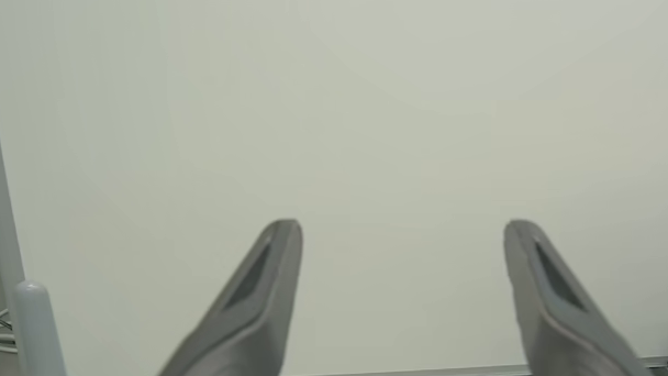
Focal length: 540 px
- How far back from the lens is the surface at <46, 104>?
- 26.3 in
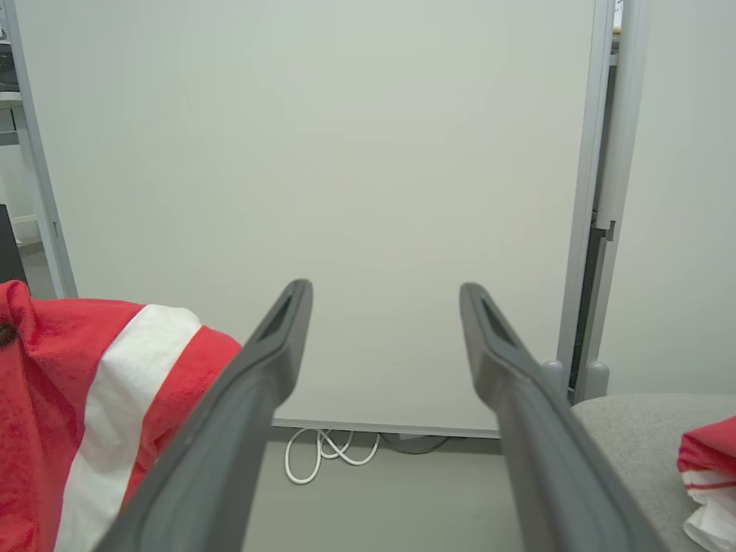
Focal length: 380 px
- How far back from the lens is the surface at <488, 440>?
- 32.8 in
